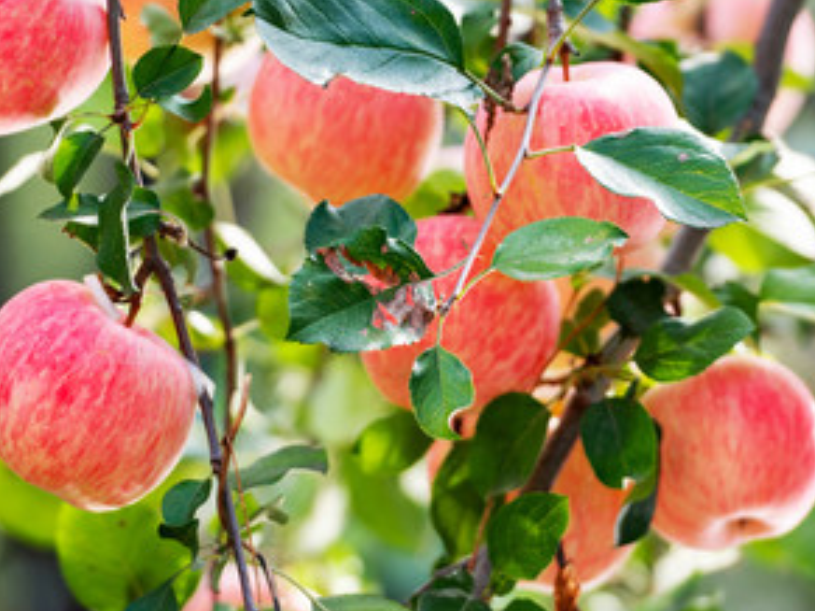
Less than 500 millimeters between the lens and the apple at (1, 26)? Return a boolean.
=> False
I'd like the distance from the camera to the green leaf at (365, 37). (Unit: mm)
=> 776 millimeters.
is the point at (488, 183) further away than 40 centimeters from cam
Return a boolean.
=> True
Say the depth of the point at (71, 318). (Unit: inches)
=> 32.2 inches.
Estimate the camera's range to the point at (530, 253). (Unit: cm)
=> 74.5 centimeters.
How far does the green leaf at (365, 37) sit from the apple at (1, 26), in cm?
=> 12.8 centimeters.
